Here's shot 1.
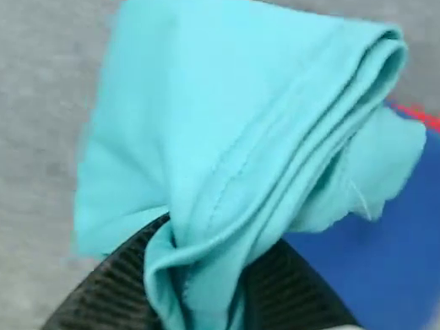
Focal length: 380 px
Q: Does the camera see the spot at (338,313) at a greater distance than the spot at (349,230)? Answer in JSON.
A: {"answer": false}
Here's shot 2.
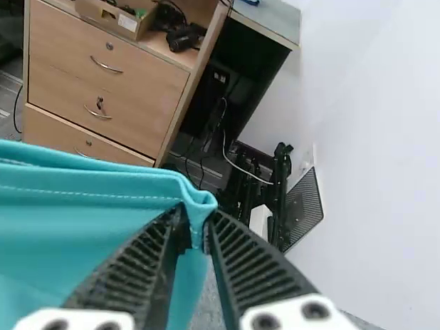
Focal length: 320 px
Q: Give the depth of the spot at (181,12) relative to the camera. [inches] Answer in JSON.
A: {"answer_in": 39.1}
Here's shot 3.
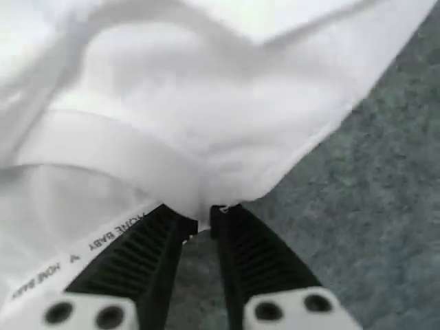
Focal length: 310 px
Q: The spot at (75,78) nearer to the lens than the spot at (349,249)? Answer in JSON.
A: {"answer": true}
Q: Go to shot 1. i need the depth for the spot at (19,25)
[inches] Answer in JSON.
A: {"answer_in": 9.4}
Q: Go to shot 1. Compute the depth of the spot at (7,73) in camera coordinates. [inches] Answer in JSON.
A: {"answer_in": 9.5}
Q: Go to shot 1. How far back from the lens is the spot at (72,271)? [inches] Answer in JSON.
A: {"answer_in": 10.1}
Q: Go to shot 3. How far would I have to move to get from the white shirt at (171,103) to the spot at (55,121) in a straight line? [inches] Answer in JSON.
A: {"answer_in": 1.6}
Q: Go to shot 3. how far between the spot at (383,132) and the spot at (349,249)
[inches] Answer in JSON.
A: {"answer_in": 2.0}
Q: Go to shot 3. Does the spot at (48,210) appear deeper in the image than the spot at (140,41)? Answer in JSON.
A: {"answer": true}
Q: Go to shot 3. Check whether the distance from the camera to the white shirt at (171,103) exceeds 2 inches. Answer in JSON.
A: {"answer": true}
